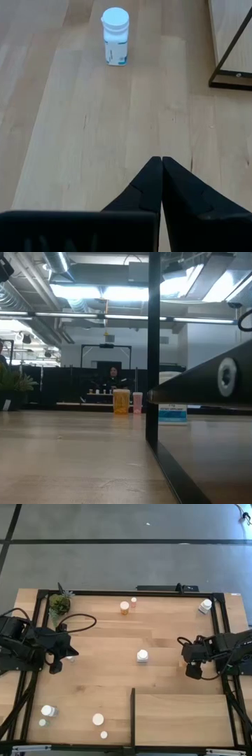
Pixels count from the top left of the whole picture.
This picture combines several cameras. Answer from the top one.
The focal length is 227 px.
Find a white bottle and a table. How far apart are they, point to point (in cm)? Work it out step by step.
White bottle: pixel (115, 36), depth ≈ 34.2 cm
Table: pixel (89, 140), depth ≈ 33.9 cm
Offset in the image plane ≈ 16.1 cm
Depth offset = 34.2 - 33.9 = 0.3 cm
Distance = √(offset in the image plane² + depth offset²) = √(16.1² + 0.3²) = 16.1 cm
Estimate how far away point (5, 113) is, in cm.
34.5
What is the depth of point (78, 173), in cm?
31.7
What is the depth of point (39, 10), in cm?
43.9
